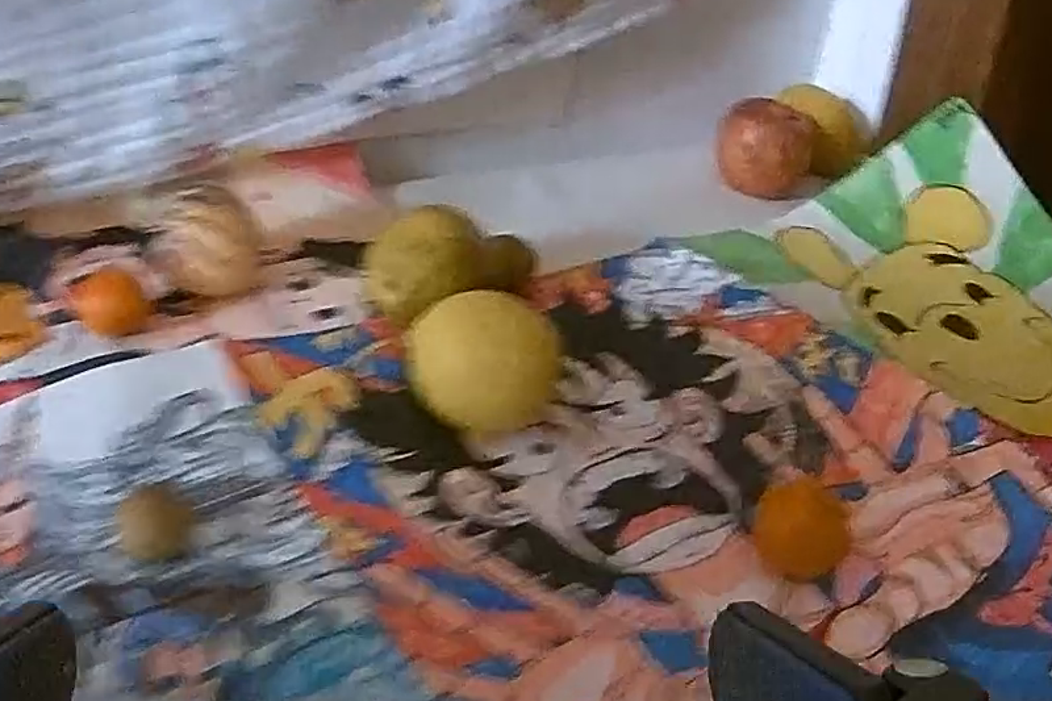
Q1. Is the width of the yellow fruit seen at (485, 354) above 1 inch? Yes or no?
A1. yes

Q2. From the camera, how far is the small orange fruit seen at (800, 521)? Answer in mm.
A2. about 332 millimetres

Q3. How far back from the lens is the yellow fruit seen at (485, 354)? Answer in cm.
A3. about 37.7 centimetres

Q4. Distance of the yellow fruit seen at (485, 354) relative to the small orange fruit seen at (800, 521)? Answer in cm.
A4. about 13.5 centimetres

